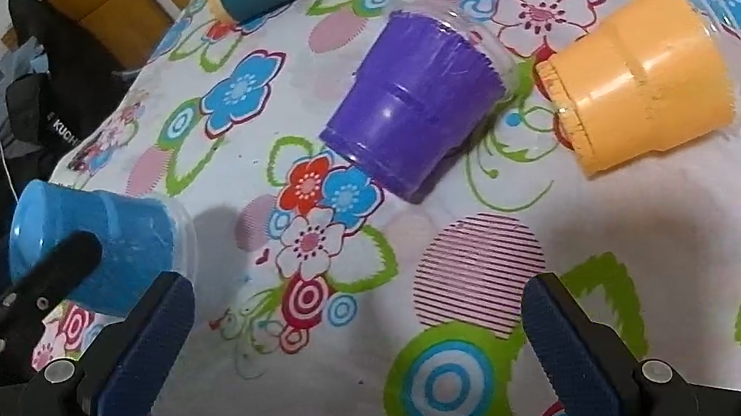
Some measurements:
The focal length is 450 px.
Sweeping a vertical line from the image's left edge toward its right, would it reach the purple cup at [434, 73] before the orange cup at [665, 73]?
yes
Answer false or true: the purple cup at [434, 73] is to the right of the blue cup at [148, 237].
true
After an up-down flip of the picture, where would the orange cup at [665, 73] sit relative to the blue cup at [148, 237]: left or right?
right
